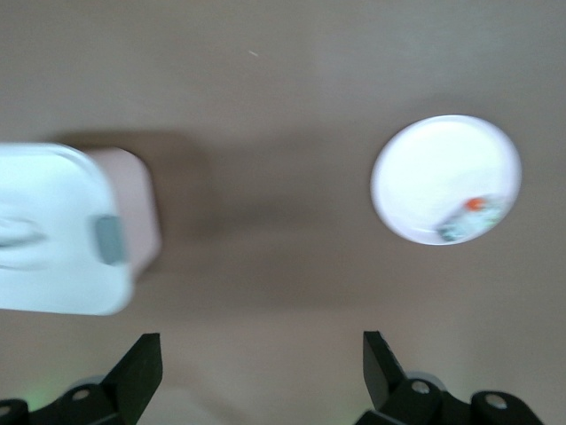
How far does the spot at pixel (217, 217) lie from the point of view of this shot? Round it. 57 cm.
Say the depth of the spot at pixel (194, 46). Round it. 49 cm.
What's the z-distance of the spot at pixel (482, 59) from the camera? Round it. 43 cm.
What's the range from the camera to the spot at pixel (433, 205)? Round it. 50 cm.
